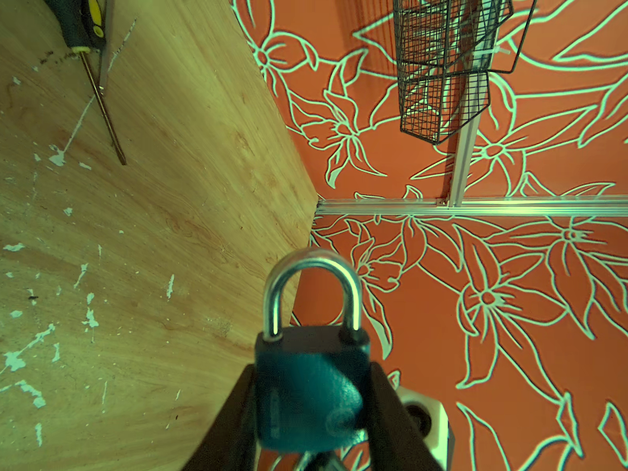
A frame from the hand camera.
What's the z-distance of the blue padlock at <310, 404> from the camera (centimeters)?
8.4 centimeters

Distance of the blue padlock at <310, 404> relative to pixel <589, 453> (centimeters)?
68.0 centimeters

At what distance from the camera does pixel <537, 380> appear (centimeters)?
53.6 centimeters

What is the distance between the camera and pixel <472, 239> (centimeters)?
70.4 centimeters

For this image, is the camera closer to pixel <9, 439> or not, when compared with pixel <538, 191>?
yep

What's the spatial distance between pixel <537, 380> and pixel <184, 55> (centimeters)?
81.1 centimeters

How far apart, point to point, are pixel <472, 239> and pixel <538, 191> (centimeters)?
18.4 centimeters

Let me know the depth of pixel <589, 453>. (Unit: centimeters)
47.1 centimeters

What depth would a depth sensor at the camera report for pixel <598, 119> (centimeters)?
48.9 centimeters

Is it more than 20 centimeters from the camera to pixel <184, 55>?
yep

